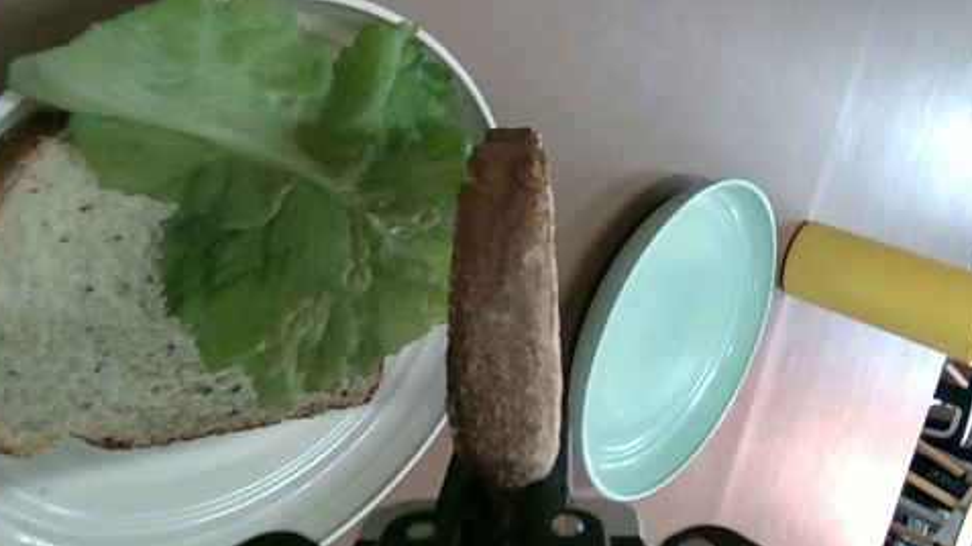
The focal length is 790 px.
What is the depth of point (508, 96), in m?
0.337
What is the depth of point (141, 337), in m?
0.232
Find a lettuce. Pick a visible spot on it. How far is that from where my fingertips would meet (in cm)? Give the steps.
Where the fingertips would meet: at (515, 468), depth ≈ 16.4 cm
Lettuce: at (310, 166), depth ≈ 20.0 cm
Forward = object depth - fingertip depth = 20.0 - 16.4 = 3.6 cm
Right of the fingertips ≈ -5.4 cm
Down from the fingertips ≈ -6.3 cm
Total distance = √(forward² + right² + down²) = √(3.6² + (-5.4)² + (-6.3)²) = 9.0 cm
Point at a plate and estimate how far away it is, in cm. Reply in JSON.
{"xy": [39, 542], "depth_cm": 22.4}
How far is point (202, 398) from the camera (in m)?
0.250
